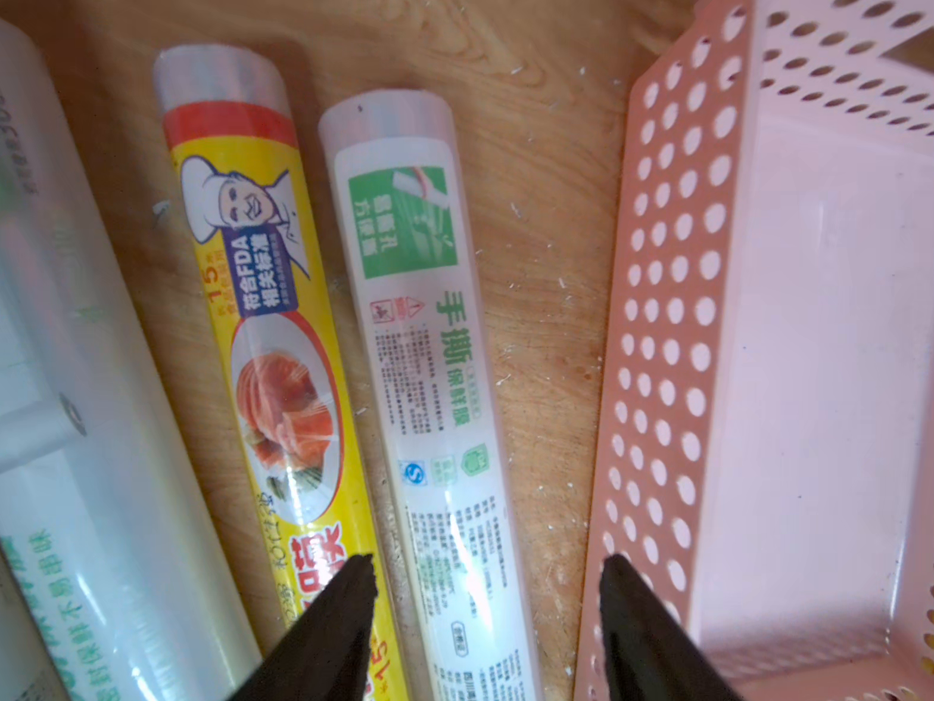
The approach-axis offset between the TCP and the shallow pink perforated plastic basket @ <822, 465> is 12.6 centimetres.
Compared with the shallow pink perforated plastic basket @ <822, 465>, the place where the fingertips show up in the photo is lower.
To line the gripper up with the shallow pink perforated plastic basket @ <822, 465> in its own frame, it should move 21.0 centimetres right and 8.4 centimetres down.
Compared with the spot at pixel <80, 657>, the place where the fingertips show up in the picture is higher.
